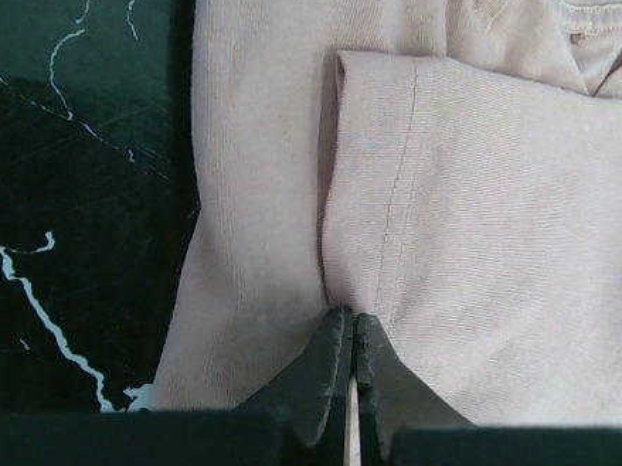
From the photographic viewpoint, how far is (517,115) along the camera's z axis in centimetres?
17.0

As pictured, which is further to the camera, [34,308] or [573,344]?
[573,344]

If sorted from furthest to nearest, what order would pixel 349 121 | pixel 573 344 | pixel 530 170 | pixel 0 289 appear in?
pixel 573 344 > pixel 530 170 > pixel 349 121 > pixel 0 289

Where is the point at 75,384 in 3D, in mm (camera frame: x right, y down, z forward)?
(-50, 32, 121)

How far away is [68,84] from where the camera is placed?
116mm

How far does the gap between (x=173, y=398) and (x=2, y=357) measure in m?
0.036

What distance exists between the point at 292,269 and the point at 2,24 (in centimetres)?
7.6

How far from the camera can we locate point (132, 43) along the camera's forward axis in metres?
0.122

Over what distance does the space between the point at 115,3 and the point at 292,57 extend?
0.127ft

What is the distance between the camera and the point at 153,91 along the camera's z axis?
125 mm

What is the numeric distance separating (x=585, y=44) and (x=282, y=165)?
138 mm

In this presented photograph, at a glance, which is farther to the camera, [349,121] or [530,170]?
[530,170]

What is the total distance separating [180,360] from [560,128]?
14.4 centimetres

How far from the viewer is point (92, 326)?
0.400 ft

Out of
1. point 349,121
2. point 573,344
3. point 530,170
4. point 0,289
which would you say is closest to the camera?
point 0,289

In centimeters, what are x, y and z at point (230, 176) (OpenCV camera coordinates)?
(-1.8, -1.2, 12.5)

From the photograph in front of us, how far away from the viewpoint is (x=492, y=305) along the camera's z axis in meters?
0.175

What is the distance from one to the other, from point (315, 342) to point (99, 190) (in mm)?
55

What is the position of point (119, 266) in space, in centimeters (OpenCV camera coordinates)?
(-4.1, 0.8, 12.4)

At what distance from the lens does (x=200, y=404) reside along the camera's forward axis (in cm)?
12.9

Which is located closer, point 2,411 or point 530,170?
point 2,411

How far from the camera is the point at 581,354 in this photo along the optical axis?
0.204 m

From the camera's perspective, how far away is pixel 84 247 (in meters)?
0.120
